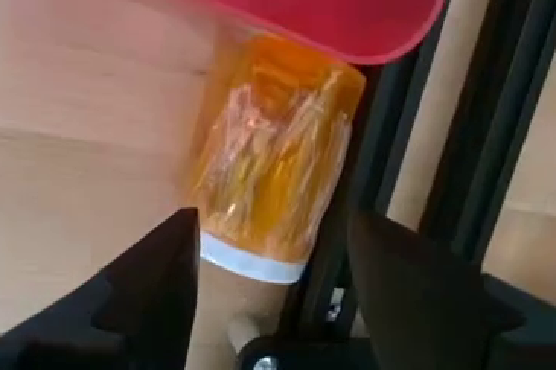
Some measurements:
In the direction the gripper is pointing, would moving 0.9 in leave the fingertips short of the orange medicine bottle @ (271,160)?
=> yes
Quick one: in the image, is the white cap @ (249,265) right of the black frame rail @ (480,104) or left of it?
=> left
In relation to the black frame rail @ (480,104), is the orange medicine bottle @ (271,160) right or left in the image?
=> left
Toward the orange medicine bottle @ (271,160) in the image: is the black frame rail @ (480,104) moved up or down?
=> down
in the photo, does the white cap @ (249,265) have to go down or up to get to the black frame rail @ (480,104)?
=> up
